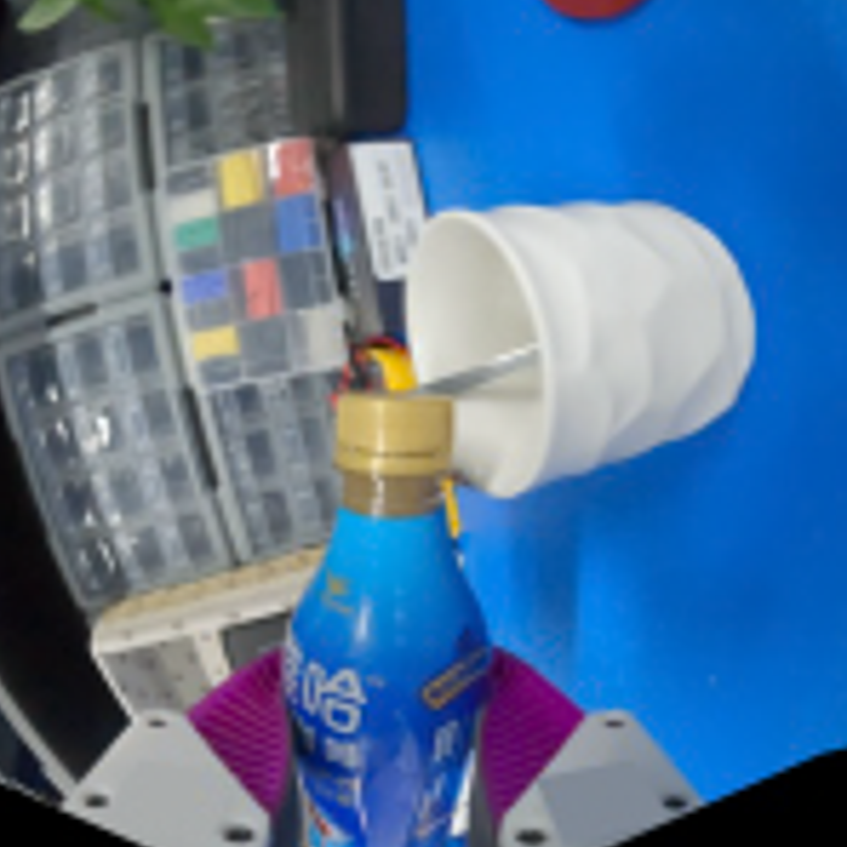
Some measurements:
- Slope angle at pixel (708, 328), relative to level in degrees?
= 86
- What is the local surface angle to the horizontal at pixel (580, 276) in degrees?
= 85
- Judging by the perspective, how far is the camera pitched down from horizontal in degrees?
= 20
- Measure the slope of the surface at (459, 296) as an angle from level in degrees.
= 61
